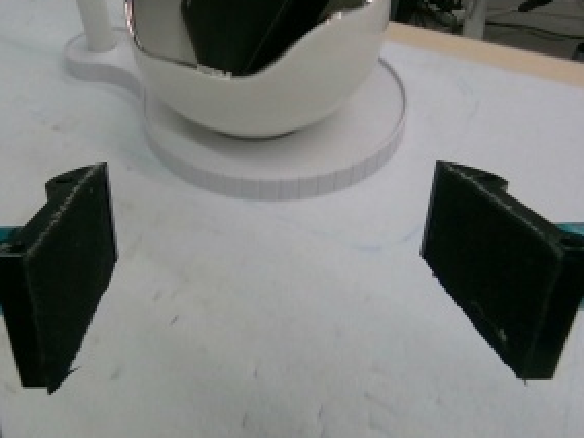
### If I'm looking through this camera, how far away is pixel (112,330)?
7.1 inches.

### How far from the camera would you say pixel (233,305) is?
7.7 inches.

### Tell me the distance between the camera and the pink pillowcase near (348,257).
Can't see any pink pillowcase.

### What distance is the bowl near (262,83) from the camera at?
7.6 inches.

